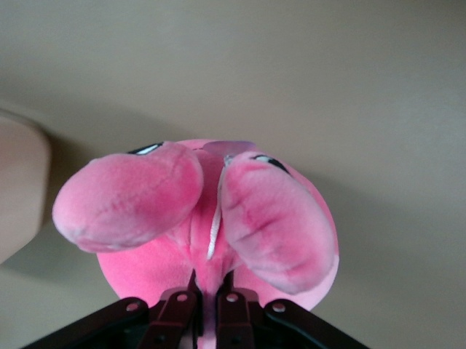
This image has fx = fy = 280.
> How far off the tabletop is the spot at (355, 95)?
0.0 cm
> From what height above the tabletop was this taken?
37.8 cm
